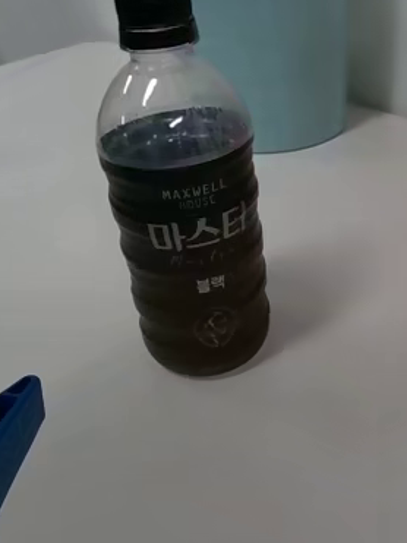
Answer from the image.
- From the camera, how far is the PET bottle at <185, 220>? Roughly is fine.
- About 24 cm
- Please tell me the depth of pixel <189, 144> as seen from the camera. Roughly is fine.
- About 23 cm
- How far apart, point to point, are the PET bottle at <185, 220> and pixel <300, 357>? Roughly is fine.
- About 11 cm
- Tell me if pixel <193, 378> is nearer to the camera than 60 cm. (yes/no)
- Yes
